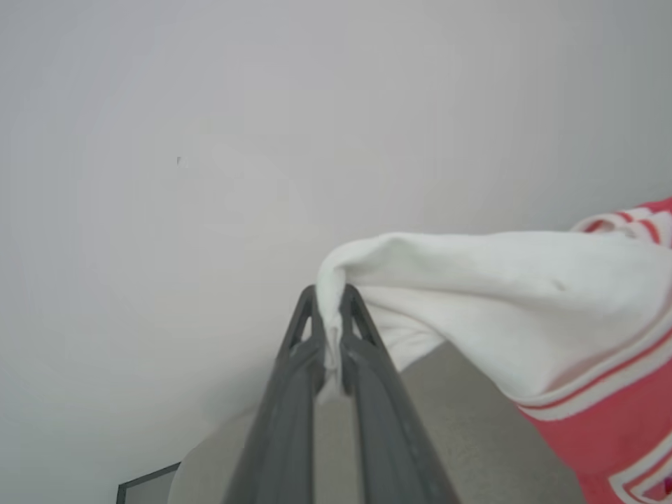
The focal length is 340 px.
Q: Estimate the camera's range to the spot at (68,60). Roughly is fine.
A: Approx. 0.28 metres
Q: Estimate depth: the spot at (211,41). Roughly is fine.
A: Approx. 0.29 metres
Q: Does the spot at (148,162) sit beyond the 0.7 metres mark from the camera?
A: No
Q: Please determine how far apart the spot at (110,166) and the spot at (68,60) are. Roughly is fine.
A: Approx. 0.10 metres
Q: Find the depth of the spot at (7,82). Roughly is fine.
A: Approx. 0.27 metres
